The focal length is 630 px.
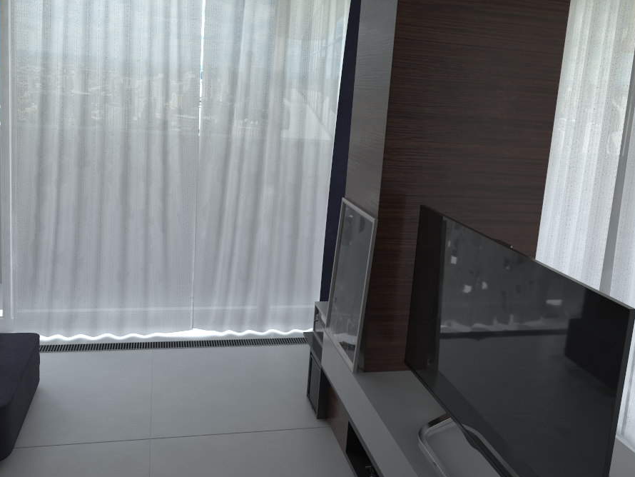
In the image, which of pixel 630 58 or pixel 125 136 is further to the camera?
pixel 125 136

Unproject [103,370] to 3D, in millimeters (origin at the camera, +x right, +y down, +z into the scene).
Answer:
(-1265, 773, 3799)

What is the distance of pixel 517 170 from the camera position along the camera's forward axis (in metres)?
2.79

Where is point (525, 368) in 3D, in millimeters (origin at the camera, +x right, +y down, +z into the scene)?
(614, 380, 1882)

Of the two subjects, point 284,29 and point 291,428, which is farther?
point 284,29

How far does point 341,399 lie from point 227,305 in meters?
1.61

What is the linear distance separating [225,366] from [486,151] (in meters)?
2.14

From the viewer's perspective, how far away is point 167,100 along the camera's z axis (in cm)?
392

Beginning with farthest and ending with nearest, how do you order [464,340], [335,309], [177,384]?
1. [177,384]
2. [335,309]
3. [464,340]

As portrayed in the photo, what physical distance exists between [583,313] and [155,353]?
9.93 feet

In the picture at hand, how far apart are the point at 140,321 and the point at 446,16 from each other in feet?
9.36

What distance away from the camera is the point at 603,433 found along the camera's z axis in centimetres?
156

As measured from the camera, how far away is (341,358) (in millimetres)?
2993

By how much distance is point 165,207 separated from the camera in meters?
4.09

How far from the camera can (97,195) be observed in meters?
4.02

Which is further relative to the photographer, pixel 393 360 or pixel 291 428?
pixel 291 428

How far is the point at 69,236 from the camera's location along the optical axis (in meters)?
4.06

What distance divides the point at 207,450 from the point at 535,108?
7.19 ft

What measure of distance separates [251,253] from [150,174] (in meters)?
0.85

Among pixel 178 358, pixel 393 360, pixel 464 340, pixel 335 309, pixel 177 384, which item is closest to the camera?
pixel 464 340

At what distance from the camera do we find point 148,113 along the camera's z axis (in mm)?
3944

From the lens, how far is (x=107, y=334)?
169 inches

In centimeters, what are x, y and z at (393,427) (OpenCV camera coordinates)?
(29, 71, 242)
